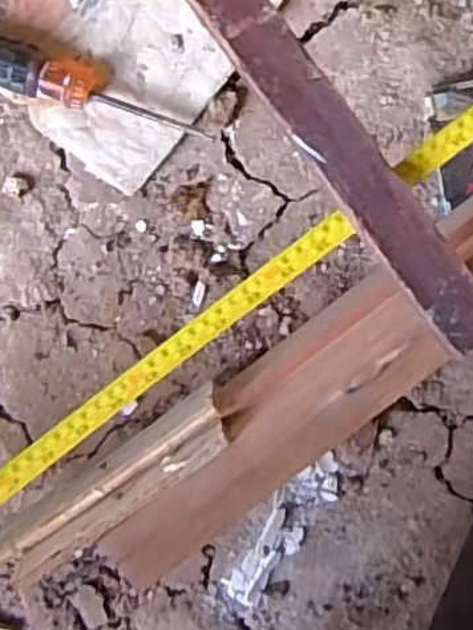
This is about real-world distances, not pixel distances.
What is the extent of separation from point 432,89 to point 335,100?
0.161 m

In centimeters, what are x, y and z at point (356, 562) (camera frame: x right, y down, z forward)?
(9.1, 18.8, 58.4)

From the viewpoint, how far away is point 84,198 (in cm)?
54.5

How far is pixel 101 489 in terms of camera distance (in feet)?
1.590

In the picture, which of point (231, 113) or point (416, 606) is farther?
point (416, 606)

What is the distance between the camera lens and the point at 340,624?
0.590m

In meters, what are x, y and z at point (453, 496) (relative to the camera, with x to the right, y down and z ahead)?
(0.165, 0.138, 0.583)

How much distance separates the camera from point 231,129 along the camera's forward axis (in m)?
0.545

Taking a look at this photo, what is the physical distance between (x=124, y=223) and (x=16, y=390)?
0.145 meters

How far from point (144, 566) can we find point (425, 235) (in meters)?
0.262

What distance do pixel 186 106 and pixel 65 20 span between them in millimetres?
104

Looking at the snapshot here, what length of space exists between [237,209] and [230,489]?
204 mm

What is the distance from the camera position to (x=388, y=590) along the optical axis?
58.8cm

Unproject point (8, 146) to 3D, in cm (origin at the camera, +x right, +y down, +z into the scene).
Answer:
(-16.5, -12.2, 54.0)

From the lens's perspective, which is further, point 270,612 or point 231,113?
point 270,612

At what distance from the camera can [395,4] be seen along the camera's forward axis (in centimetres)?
53.8

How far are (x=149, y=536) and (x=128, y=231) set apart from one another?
0.215m

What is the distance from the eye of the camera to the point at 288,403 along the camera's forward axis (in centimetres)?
45.6

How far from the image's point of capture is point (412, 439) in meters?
0.579

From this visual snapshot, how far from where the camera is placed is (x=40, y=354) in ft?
1.825
